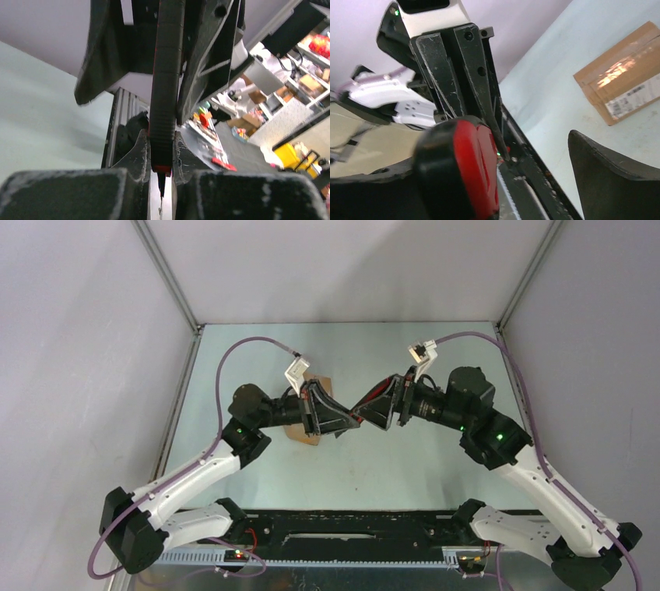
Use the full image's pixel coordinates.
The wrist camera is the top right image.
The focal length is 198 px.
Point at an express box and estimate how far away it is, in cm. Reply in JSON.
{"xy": [632, 73], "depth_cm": 35.7}
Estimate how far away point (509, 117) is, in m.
0.701
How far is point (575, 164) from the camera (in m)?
0.130
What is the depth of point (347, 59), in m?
0.613
